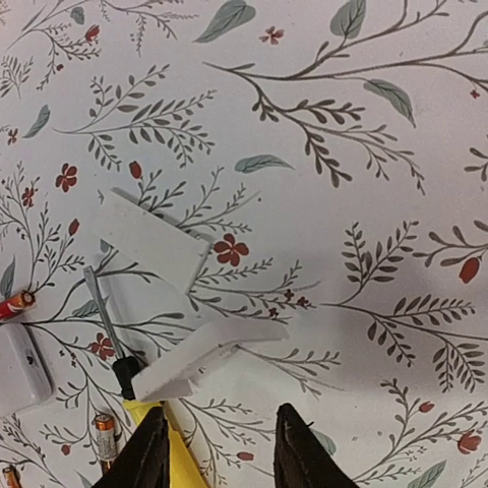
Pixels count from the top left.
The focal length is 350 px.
**Suppose the red battery located at (x=14, y=305) was the goal and the gripper had been traveling to the left as the camera sees it. Has it stopped short or overshot?**
stopped short

**From the camera's view, would pushing the yellow-handled screwdriver located at (x=184, y=470) on its right side make it slide toward the red battery located at (x=14, y=305)?**
yes

**With image rows numbered from the top starting at zero, is the row number of the red battery located at (x=14, y=305) smaller than that of the yellow-handled screwdriver located at (x=184, y=470)?**
yes

